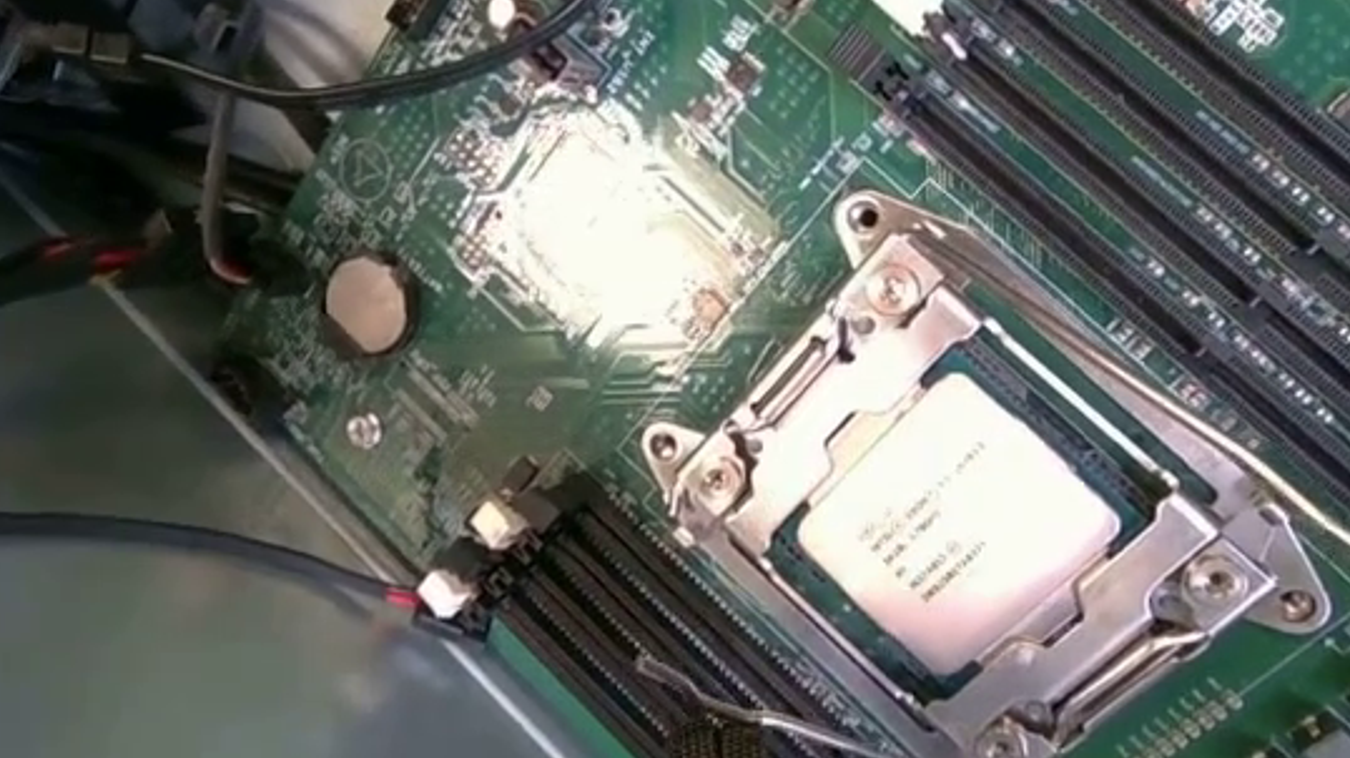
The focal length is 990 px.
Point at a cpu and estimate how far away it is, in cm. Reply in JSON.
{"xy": [957, 520], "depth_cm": 16.5}
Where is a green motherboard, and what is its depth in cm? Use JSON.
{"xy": [1245, 144], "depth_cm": 14.5}
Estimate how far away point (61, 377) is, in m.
0.194
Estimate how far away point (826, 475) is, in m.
0.172
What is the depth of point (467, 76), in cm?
16.6
